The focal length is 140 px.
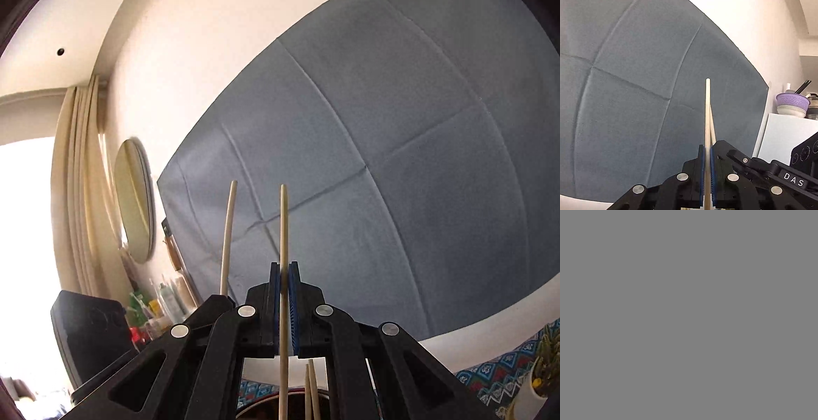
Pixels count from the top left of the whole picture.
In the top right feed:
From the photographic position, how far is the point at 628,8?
0.255 meters

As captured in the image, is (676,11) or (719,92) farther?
(719,92)

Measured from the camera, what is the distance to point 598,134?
249 millimetres

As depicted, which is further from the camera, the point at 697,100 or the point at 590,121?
the point at 697,100

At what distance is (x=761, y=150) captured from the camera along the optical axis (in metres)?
0.730

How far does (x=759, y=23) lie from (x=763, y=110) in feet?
1.680

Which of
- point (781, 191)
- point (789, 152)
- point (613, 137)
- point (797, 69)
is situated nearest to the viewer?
point (781, 191)

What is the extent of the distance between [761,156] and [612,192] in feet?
2.546

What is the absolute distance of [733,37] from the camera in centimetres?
49.6

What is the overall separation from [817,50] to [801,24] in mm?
441

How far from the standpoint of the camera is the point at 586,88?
227 mm

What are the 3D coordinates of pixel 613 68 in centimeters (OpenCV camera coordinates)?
(-15.9, -7.7, 26.1)

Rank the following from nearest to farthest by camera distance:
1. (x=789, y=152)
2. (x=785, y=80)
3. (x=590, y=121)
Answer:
(x=590, y=121) < (x=789, y=152) < (x=785, y=80)

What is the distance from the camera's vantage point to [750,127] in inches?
25.27

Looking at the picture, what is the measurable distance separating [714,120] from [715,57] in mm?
211

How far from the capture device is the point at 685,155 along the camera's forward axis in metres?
0.399

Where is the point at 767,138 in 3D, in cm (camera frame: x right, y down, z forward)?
(46.1, 19.6, 72.8)

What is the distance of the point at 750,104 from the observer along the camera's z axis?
2.006ft

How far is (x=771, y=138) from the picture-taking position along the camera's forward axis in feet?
2.318

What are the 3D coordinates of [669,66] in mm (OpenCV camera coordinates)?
(-51, -97, 344)

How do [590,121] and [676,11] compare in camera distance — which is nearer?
[590,121]

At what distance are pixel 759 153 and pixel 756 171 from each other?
2.447ft

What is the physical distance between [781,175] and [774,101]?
0.889m
